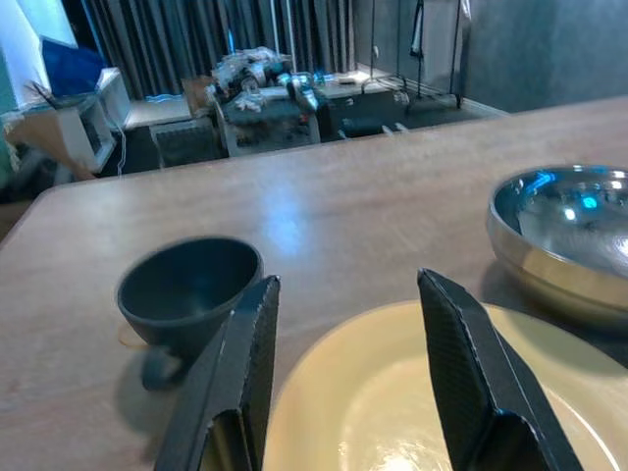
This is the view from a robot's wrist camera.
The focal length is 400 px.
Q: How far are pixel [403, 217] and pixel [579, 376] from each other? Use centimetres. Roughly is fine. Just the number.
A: 24
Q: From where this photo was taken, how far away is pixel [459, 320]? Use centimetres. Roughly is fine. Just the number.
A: 8
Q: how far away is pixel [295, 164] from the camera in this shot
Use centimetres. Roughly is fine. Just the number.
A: 60
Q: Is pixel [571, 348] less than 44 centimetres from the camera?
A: Yep
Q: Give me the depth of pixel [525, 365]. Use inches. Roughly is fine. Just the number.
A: 3
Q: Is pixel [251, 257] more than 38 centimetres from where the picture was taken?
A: Nope
